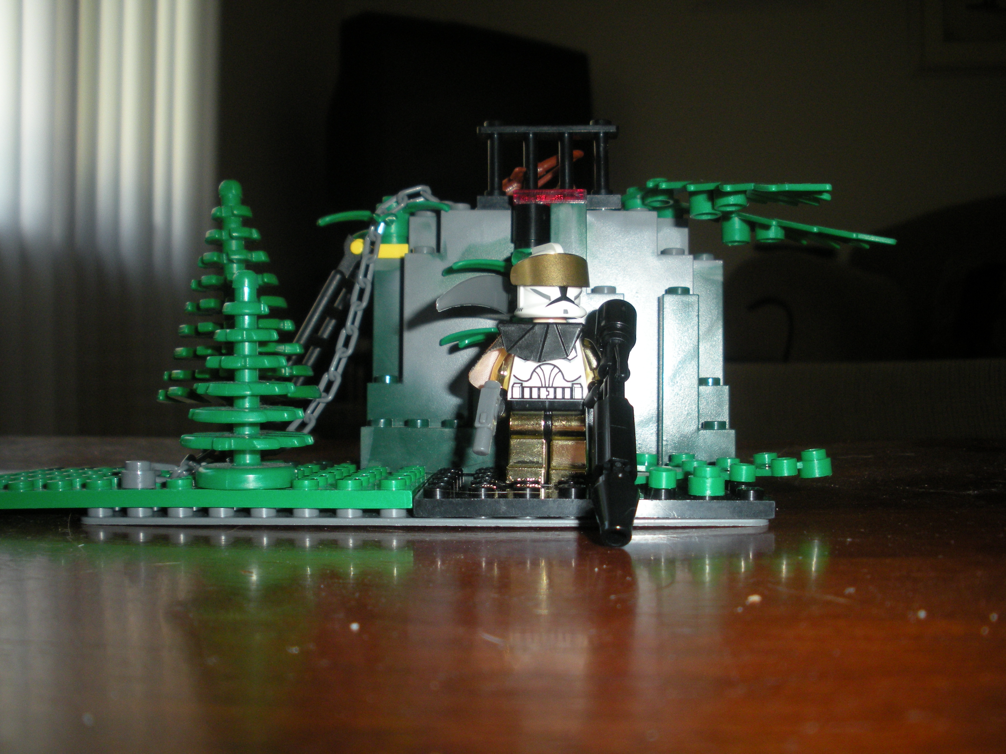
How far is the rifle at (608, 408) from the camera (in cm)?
18.1
